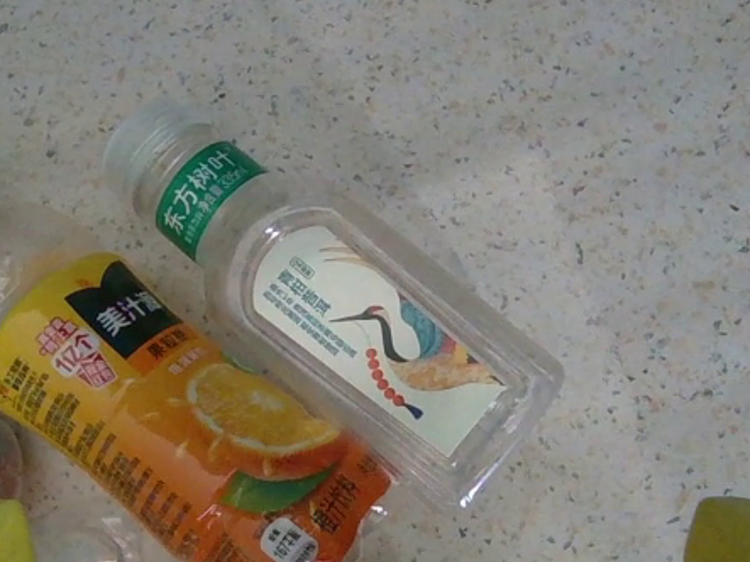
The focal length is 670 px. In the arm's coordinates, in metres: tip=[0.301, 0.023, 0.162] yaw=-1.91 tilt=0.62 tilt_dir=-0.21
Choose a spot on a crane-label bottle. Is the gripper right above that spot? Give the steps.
Crane-label bottle: at (378, 349)
Going straight down, the gripper lands at: (386, 462)
Offset right in the image ≈ -0.002 m
Offset up in the image ≈ 0.032 m
Image right, in the arm's axes = (cos(yaw), sin(yaw)) = (cos(-1.91), sin(-1.91)) = (-0.333, -0.943)
Image up, in the arm's axes = (-sin(yaw), cos(yaw)) = (0.943, -0.333)
Move = offset right × image right + offset up × image up = -0.002 × (-0.333, -0.943) + 0.032 × (0.943, -0.333) = (0.031, -0.009) m
Goal = tip + move = (0.301, 0.023) + (0.031, -0.009) = (0.332, 0.014) m
Distance to move = √(0.031² + (-0.009)²) = 0.032 m
Lined up (within 0.02 m)? 0.032 ≥ 0.02, so no
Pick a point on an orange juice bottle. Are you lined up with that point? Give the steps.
Orange juice bottle: at (166, 415)
Going straight down, the gripper lands at: (386, 462)
Offset right in the image ≈ -0.063 m
Offset up in the image ≈ 0.014 m
Image right, in the arm's axes = (cos(yaw), sin(yaw)) = (cos(-1.91), sin(-1.91)) = (-0.333, -0.943)
Image up, in the arm's axes = (-sin(yaw), cos(yaw)) = (0.943, -0.333)
Move = offset right × image right + offset up × image up = -0.063 × (-0.333, -0.943) + 0.014 × (0.943, -0.333) = (0.034, 0.055) m
Goal = tip + move = (0.301, 0.023) + (0.034, 0.055) = (0.335, 0.078) m
Distance to move = √(0.034² + 0.055²) = 0.065 m
Lined up (within 0.02 m)? 0.065 ≥ 0.02, so no
